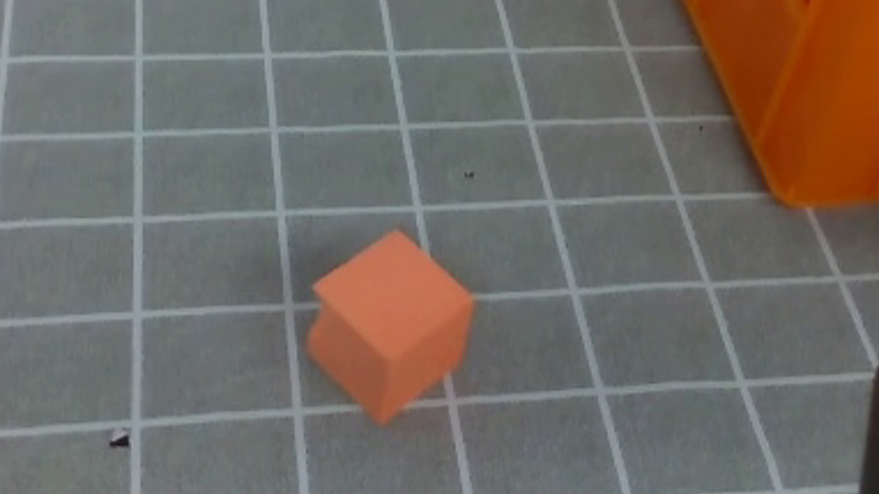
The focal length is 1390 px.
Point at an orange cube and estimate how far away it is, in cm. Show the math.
Location: (390, 332)
Endpoints: (333, 379), (442, 270)
Apparent size = √((442 − 333)² + (379 − 270)²) = 154 px
True size ≈ 5.2 cm
Depth = focal length × true size ÷ apparent size = 1390 × 5.2 ÷ 154 = 46.9 cm
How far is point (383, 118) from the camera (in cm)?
54.8
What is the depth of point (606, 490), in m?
0.444
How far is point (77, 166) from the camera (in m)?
0.512
